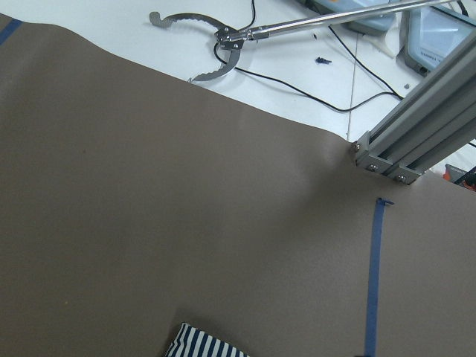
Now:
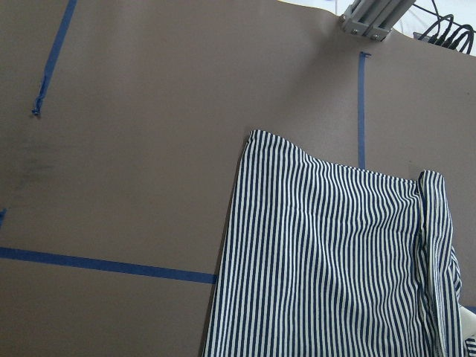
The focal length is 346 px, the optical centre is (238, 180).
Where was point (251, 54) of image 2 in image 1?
[212, 184]
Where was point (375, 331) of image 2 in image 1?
out of view
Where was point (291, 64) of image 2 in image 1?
[271, 205]
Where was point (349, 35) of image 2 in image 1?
[364, 171]
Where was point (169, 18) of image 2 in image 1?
[101, 118]
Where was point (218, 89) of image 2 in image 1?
[145, 235]
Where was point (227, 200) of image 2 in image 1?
out of view
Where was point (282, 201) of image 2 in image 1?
out of view
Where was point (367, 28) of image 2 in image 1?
[390, 167]
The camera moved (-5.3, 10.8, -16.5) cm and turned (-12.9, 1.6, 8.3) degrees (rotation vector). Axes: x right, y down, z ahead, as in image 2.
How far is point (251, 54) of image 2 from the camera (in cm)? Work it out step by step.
Match in image 1: (212, 184)
Lens distortion: small
Corrected for the turn = (212, 184) rotated by (12.9, -1.6, -8.3) degrees = (197, 110)
Shift in y = 110 - 54 = 56 px
Pixels from centre = 110 - 180 = -70 px
Depth = (focal length × move down - pixels from centre × move ahead) / shift = (346 × 10.8 - (-70) × (-16.5)) / 56 = (3736.8 - 1155) / 56 = 2581.8 / 56 = 46.1 cm
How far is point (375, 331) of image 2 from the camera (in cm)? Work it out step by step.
Match in image 1: out of view, so can't triangulate
Depth by eye ≈ 38.9 cm
